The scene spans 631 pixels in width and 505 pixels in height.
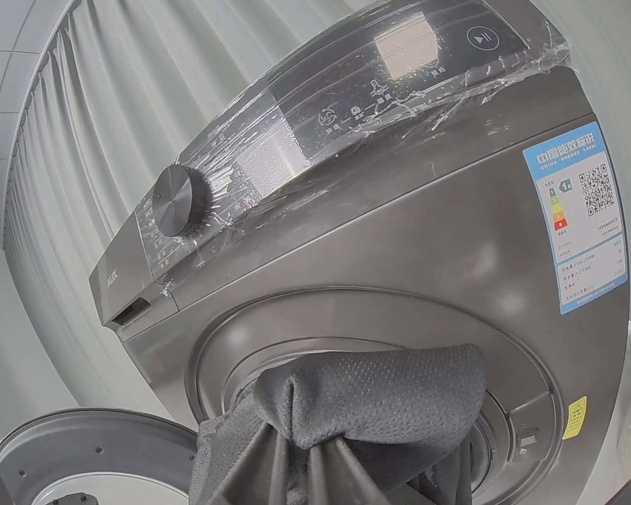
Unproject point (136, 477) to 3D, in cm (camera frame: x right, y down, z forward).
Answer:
(-23.5, 29.5, 19.3)

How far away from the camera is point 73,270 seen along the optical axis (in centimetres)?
116.8

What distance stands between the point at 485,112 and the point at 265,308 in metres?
0.21

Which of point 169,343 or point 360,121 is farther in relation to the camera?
point 169,343

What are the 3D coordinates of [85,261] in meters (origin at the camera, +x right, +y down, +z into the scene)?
(-1.321, 0.012, 1.082)

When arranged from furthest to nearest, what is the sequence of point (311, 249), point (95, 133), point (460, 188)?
1. point (95, 133)
2. point (311, 249)
3. point (460, 188)

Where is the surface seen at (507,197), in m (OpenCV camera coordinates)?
(0.114, -0.035, 0.127)

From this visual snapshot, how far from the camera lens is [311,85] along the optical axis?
0.478 feet

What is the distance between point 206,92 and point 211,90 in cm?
2.4

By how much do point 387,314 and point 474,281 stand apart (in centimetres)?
6.5

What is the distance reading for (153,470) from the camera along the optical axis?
0.21m

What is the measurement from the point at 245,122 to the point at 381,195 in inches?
4.30

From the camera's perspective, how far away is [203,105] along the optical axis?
0.73 m

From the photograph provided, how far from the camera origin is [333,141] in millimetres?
143

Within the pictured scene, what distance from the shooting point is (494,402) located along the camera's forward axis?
0.17 meters

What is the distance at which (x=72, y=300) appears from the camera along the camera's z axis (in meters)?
1.27

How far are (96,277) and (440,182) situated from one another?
0.44m

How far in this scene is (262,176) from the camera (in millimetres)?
163

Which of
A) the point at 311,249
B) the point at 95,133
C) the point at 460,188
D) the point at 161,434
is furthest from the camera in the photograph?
the point at 95,133

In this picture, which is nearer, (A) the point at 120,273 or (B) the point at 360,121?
(B) the point at 360,121

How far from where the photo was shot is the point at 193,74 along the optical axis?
2.323 feet

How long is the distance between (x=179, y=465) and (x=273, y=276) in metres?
0.31

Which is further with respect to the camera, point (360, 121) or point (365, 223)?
point (365, 223)
